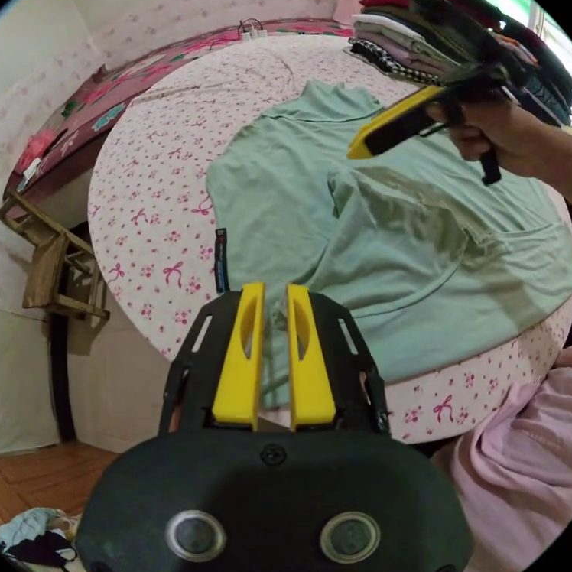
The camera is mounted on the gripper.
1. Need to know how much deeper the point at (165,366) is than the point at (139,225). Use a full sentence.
Behind the point at (139,225), at a greater camera distance, sits the point at (165,366), by 588 mm.
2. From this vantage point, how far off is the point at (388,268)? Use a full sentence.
The distance between the lens and the point at (388,268) is 176 mm.
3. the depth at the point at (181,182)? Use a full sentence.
The point at (181,182) has a depth from the camera of 219 mm.
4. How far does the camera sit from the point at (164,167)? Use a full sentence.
The scene depth at the point at (164,167) is 232 mm.
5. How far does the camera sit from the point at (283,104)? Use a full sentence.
The distance from the camera to the point at (283,104) is 249 mm.
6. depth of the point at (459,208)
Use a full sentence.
The point at (459,208) appears at a camera distance of 193 mm.
